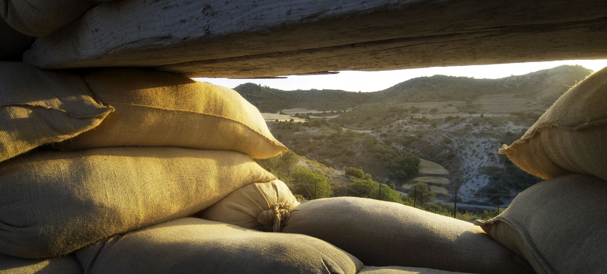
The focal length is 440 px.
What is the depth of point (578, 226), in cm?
84.1
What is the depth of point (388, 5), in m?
0.760
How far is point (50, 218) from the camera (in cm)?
88.2
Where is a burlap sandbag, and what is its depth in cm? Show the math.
Location: (174, 114)
Edges: (95, 96), (285, 147)
Apparent span = √((285 - 95)² + (147 - 96)²) = 197 px
Real span ≈ 45.0 cm
Depth = focal length · real span / apparent span = 440 · 45.0 / 197 = 100.5 cm
